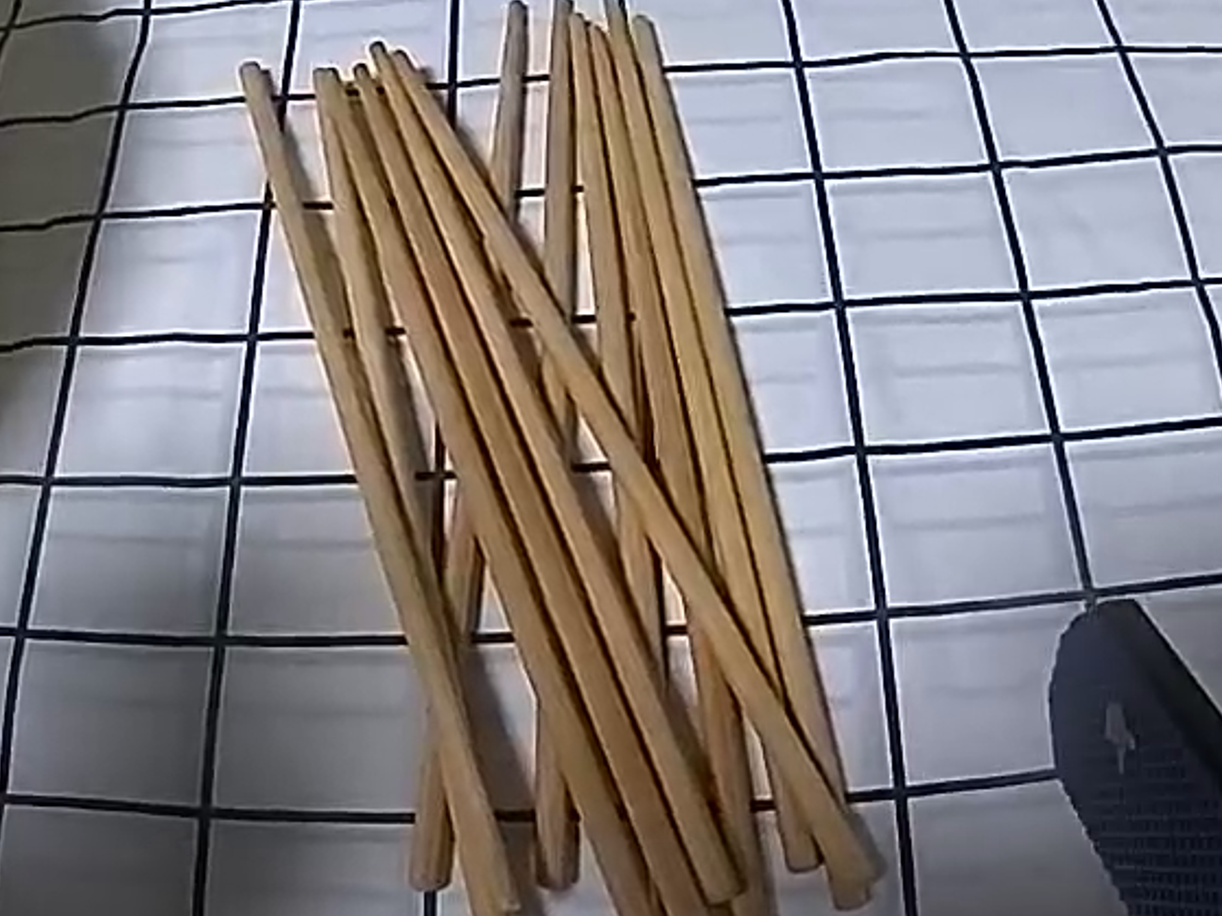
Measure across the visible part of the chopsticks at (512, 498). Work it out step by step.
Actual span ≈ 8.8 cm
Edges: (370, 530), (758, 444)
Span in the image = √((758 - 370)² + (530 - 444)²) = 397 px
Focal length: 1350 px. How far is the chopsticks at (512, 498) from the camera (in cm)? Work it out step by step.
Depth = focal length · actual span / span in the image = 1350 · 8.8 / 397 = 29.9 cm
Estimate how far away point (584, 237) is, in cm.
33.8
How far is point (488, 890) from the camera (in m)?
0.245
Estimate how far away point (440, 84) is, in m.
0.373
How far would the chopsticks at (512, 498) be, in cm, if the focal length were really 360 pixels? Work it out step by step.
Depth = focal length · actual span / span in the image = 360 · 8.8 / 397 = 8.0 cm
